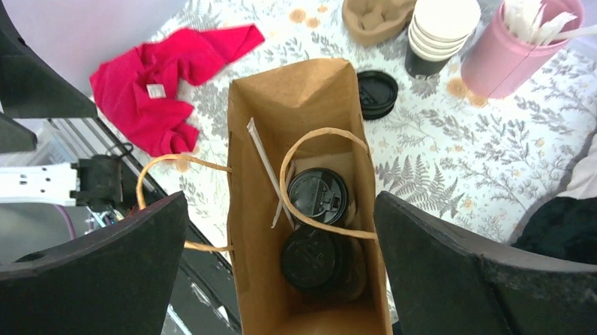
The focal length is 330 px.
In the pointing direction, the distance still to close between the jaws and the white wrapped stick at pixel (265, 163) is 7 in.
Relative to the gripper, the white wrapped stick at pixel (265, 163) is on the left.
